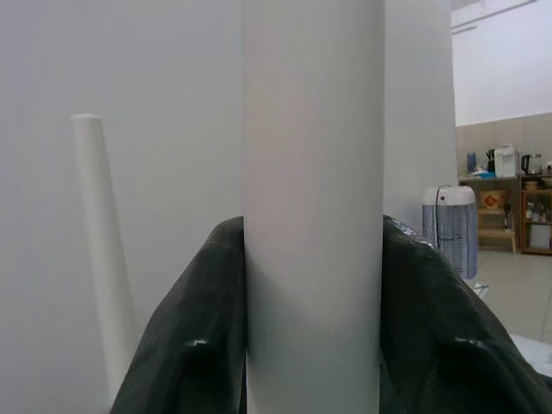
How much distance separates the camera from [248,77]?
0.240 feet

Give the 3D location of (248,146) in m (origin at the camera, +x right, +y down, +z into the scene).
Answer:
(-0.007, -0.013, 0.075)

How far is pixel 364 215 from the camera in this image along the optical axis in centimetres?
7.1

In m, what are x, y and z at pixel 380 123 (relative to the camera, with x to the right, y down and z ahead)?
(0.021, -0.017, 0.074)

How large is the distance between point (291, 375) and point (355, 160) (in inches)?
1.85

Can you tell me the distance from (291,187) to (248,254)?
19 mm

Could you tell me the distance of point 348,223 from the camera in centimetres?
6.9

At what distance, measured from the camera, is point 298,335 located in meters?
0.071

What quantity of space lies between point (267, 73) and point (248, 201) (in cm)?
2.7

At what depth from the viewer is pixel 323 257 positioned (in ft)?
0.225

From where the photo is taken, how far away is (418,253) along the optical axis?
6.8 cm

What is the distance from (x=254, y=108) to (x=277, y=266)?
0.033m

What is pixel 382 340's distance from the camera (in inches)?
3.06

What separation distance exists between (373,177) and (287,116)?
0.071ft

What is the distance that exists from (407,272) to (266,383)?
0.131 ft

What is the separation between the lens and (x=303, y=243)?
6.8cm

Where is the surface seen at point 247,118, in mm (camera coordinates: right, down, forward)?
(-7, -19, 75)

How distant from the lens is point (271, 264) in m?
0.071
